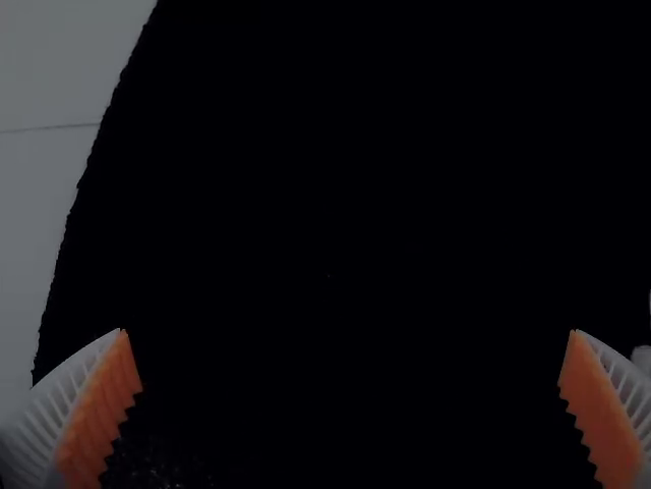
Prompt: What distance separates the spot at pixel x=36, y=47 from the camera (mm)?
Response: Approximately 299 millimeters.

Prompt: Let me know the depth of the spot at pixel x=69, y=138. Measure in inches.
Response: Approximately 10.5 inches.

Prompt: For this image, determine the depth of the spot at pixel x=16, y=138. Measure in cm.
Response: Approximately 26.7 centimeters.

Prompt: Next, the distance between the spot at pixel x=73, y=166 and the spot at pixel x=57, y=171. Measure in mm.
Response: Approximately 11 millimeters.

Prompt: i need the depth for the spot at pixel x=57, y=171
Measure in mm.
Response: Approximately 257 millimeters.

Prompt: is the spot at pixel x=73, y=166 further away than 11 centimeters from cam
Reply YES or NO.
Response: YES.

